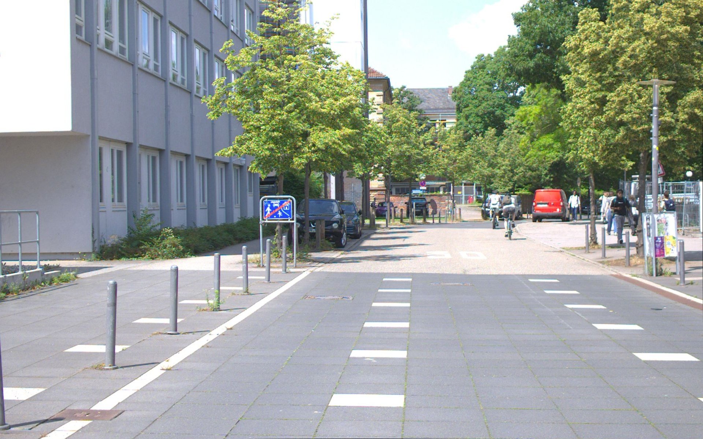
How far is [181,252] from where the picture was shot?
31.7 metres

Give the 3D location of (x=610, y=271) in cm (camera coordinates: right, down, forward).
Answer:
(567, 122, 2717)

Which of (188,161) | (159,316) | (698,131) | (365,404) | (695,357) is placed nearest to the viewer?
(365,404)

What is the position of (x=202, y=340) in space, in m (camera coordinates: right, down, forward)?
(-1.61, 1.37, 13.78)

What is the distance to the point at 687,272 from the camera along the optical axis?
85.4 feet

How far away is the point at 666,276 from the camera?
976 inches

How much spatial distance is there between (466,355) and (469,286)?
402 inches

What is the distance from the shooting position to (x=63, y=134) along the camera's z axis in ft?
97.8

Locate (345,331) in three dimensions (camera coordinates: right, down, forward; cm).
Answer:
(-5, 139, 1506)

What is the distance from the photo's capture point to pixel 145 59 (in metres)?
36.0

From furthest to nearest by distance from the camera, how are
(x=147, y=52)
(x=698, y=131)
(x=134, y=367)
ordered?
(x=147, y=52), (x=698, y=131), (x=134, y=367)

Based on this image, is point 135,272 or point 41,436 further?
point 135,272

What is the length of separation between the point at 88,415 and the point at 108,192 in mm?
22928

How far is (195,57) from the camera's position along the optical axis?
45.1 m

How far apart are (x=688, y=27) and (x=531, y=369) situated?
17.8m

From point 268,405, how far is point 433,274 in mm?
16724

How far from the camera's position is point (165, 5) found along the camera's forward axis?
3912 cm

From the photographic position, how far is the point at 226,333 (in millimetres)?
14679

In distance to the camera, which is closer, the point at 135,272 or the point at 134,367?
the point at 134,367

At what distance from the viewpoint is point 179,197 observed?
4069cm

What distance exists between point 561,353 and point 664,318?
467cm

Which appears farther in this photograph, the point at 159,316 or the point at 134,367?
the point at 159,316

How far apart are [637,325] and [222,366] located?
20.8 ft
